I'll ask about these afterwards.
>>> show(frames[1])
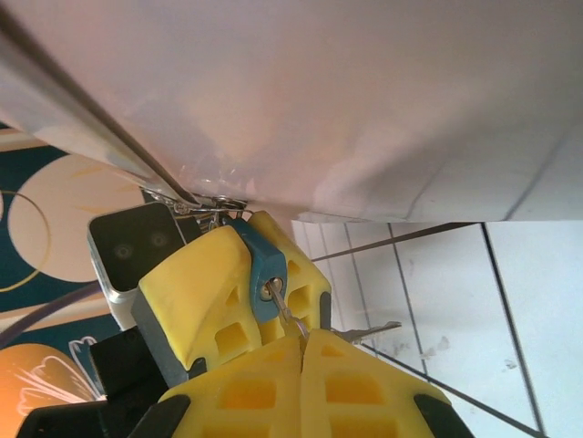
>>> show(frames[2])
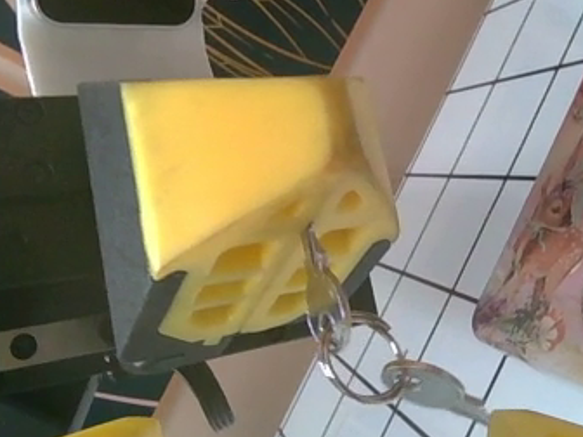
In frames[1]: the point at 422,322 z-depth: 24.5 cm.
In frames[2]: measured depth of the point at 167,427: 78.1 cm.
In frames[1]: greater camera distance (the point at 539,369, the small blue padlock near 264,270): The point at 539,369.
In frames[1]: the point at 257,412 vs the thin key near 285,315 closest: The point at 257,412.
